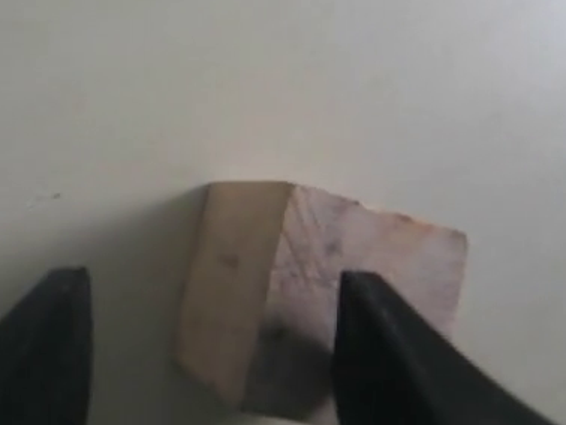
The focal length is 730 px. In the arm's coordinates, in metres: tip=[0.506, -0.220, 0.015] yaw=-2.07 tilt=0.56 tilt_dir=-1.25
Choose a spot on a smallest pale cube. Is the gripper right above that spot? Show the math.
Smallest pale cube: pixel (277, 241)
Going straight down, the gripper lands at: (149, 287)
Gap right in the picture: about 0.010 m
Gap up in the picture: about 0.013 m
Picture right, in the arm's axes = (cos(yaw), sin(yaw)) = (cos(-2.07), sin(-2.07)) = (-0.479, -0.878)
Picture up, in the arm's axes = (-sin(yaw), cos(yaw)) = (0.878, -0.479)
Move = gap right * picture right + gap up * picture up = 0.010 * (-0.479, -0.878) + 0.013 * (0.878, -0.479) = (0.007, -0.015) m
Target = tip + move = (0.506, -0.220) + (0.007, -0.015) = (0.513, -0.235) m
Distance to move = sqrt(0.007^2 + (-0.015)^2) = 0.017 m
Lined up (within 0.02 m)? 0.017 < 0.02, so yes
